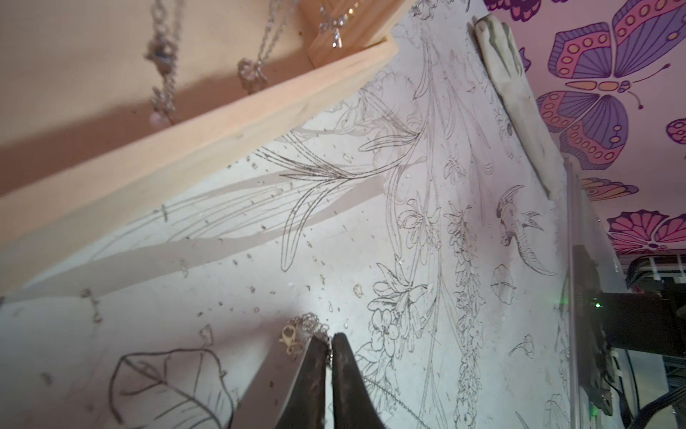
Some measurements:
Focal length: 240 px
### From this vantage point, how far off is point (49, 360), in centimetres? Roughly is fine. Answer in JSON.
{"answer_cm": 6}

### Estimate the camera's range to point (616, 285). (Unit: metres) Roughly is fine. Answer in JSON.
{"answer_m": 0.48}

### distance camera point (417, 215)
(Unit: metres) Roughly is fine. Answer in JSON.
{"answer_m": 0.17}

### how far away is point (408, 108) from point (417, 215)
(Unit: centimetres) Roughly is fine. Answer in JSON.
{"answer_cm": 8}

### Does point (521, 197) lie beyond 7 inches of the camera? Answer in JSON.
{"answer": true}

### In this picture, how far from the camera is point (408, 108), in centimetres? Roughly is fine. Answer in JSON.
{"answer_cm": 19}

